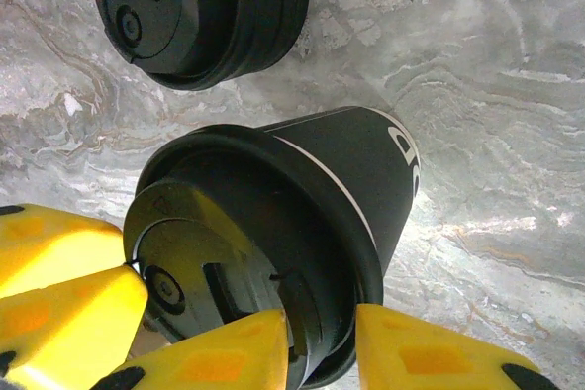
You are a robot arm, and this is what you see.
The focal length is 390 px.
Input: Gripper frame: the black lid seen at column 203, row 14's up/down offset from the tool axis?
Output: Up: 2.6 in
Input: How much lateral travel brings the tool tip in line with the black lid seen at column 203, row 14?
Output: Left: 1.8 in
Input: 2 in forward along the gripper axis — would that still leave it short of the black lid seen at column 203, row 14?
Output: Yes
